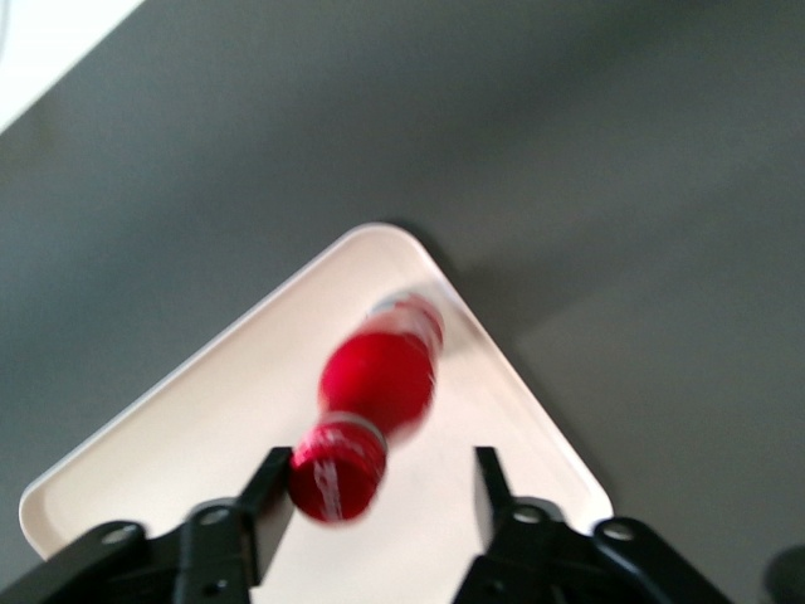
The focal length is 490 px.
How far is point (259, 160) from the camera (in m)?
0.311
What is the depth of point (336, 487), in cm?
13.2
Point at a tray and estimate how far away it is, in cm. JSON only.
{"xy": [189, 429], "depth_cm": 34.3}
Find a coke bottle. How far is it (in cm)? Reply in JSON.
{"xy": [364, 408], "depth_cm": 16.1}
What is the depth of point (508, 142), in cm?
29.8
